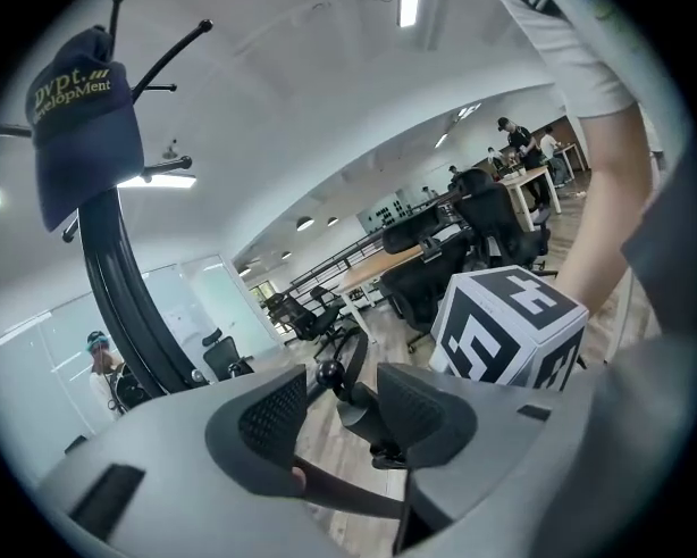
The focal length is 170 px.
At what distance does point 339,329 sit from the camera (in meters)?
2.593

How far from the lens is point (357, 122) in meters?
1.936

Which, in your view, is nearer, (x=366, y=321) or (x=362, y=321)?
(x=362, y=321)

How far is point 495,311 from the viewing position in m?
0.067

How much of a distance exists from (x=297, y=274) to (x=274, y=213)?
5.708 ft

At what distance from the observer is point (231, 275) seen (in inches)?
118.35

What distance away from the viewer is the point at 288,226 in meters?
3.782

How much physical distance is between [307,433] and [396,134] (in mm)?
3698

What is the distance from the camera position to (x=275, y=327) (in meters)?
3.335

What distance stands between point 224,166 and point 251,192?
61.6 cm

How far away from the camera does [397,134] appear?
198.8 cm

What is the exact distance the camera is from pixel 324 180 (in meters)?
2.368

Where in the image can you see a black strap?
[345, 498]

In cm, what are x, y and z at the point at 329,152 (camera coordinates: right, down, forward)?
(-26.7, -186.1, 217.5)

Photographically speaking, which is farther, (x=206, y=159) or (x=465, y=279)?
(x=206, y=159)

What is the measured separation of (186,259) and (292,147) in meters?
2.525

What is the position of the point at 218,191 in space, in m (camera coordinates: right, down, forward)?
(-2.209, -1.494, 2.295)
